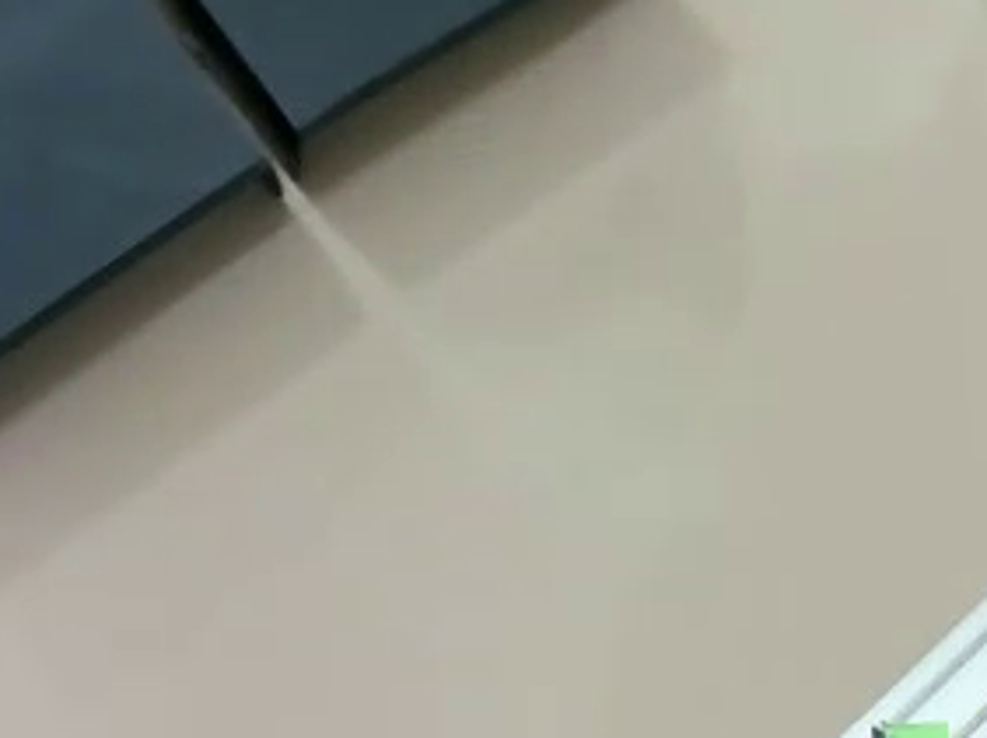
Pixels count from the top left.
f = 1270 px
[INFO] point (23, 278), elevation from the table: 6.7 cm
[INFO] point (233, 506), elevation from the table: 0.0 cm
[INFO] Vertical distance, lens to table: 52.7 cm
